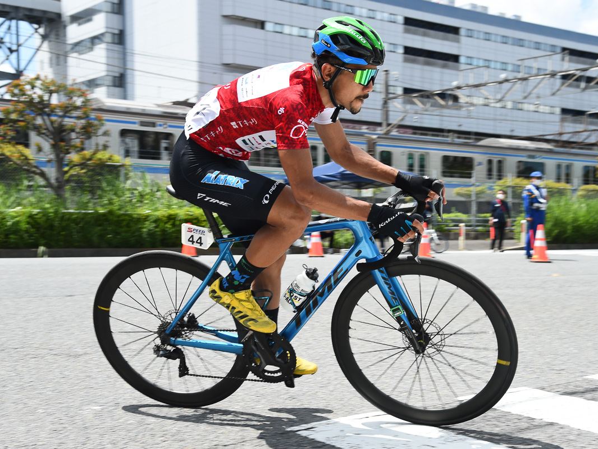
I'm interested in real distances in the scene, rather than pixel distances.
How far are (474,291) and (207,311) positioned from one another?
53.5 inches

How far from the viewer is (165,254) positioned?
132 inches

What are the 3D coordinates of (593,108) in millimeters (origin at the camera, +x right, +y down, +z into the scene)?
(31138, -12219, 67758)

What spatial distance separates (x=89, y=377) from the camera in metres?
3.84

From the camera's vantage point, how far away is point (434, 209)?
2868 millimetres

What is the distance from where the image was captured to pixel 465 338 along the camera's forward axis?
9.37 ft

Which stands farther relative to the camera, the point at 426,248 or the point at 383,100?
the point at 383,100

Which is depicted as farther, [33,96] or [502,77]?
[502,77]

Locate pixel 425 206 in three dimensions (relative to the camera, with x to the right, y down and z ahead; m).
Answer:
(0.55, -0.08, 2.83)

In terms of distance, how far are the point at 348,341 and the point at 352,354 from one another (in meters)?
0.07

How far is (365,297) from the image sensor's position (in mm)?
3011

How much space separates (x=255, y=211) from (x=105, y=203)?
569 inches

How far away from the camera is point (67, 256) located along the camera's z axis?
15316 mm

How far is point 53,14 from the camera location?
4953cm

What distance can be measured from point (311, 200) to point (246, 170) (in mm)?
513

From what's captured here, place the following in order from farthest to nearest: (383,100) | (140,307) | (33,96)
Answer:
(383,100) → (33,96) → (140,307)

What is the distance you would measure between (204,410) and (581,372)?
237 cm

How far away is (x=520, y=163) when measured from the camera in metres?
30.7

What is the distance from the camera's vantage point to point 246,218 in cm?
300

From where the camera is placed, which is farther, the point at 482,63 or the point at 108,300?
the point at 482,63

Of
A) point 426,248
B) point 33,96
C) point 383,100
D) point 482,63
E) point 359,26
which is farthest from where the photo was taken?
point 482,63

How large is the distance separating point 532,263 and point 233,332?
11.2 m

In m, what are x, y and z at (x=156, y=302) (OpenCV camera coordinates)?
(-0.75, 0.41, 3.42)
